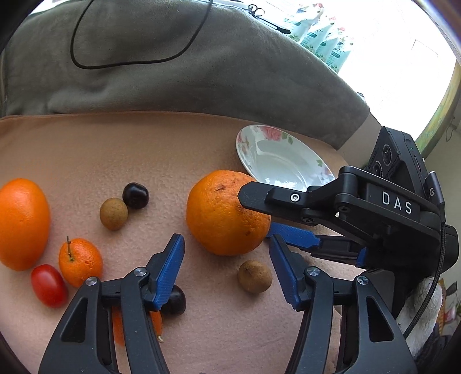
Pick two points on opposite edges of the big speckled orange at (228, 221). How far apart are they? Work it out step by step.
Physical size ≈ 6.7 cm
Endpoints: (208, 174), (243, 254)
Size in the image = √((243 − 208)² + (254 − 174)²) = 87 px
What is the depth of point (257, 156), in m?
0.251
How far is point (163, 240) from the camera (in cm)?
13.9
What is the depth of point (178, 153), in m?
0.207
